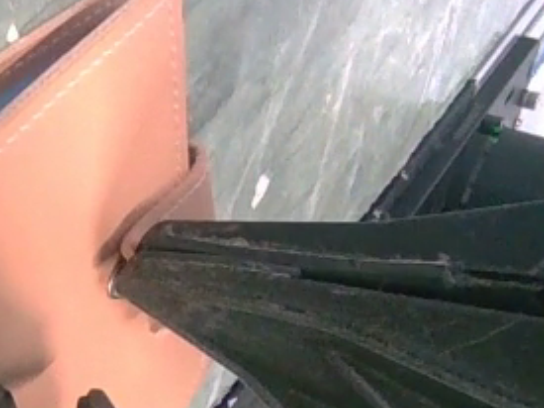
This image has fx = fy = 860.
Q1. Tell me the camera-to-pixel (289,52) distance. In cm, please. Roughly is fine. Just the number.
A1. 24

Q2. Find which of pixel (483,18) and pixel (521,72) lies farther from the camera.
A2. pixel (521,72)

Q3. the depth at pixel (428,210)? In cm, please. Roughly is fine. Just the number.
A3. 43

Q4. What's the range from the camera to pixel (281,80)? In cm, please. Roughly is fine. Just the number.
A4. 24

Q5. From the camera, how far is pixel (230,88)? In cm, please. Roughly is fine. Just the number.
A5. 22

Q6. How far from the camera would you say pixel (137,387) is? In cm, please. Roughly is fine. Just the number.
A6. 18

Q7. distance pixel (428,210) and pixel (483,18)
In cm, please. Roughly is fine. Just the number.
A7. 9

